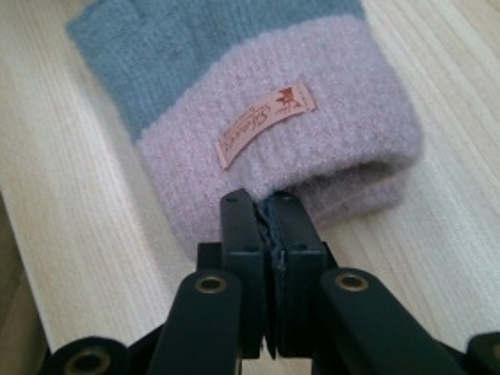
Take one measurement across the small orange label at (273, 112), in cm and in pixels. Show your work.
Physical span ~ 3.3 cm
Edges: (217, 152), (306, 90)
Apparent span = sqrt((306 - 217)**2 + (152 - 90)**2) = 108 px
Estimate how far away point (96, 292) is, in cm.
15.4
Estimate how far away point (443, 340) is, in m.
0.136
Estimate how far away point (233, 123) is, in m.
0.117
